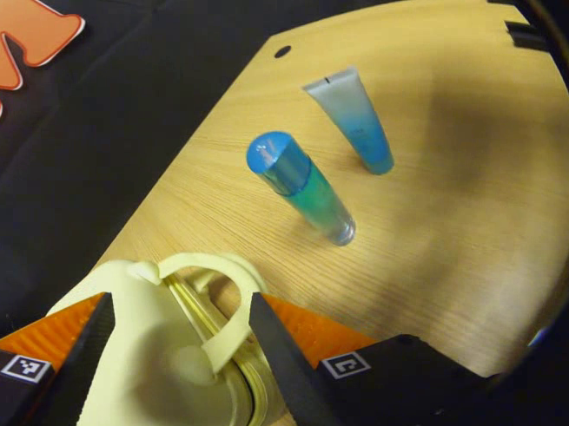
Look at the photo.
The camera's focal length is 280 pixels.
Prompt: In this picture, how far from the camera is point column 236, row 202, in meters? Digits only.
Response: 0.417

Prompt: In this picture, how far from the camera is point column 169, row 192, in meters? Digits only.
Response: 0.557

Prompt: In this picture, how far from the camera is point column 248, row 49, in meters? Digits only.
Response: 0.640

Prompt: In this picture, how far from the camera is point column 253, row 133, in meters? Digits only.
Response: 0.488

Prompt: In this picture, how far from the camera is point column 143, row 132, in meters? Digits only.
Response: 0.528

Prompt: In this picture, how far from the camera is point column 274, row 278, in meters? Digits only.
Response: 0.304

